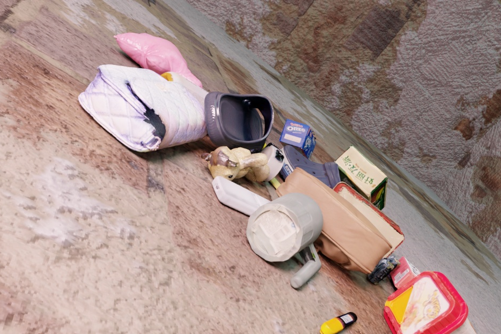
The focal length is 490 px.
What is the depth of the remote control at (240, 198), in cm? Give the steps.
Edge pixels: (213, 179), (264, 204)
Real size parallel to the image plane ~ 8.7 cm
Size in pixels = sqrt((264 - 213)**2 + (204 - 179)**2) = 57 px
Depth = focal length * real size / size in pixels = 490 * 8.7 / 57 = 74.8 cm
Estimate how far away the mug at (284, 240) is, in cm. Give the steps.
Edge pixels: (293, 192), (293, 288)
Real size parallel to the image plane ~ 13.3 cm
Size in pixels = 288 - 192 = 96 px
Depth = focal length * real size / size in pixels = 490 * 13.3 / 96 = 67.9 cm
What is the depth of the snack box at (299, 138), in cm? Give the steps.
Edge pixels: (281, 132), (315, 144)
Real size parallel to the image plane ~ 8.5 cm
Size in pixels = sqrt((315 - 281)**2 + (144 - 132)**2) = 36 px
Depth = focal length * real size / size in pixels = 490 * 8.5 / 36 = 115.7 cm
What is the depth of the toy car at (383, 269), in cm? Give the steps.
Edge pixels: (369, 281), (395, 257)
Real size parallel to the image plane ~ 6.6 cm
Size in pixels = sqrt((395 - 369)**2 + (281 - 257)**2) = 35 px
Depth = focal length * real size / size in pixels = 490 * 6.6 / 35 = 92.4 cm
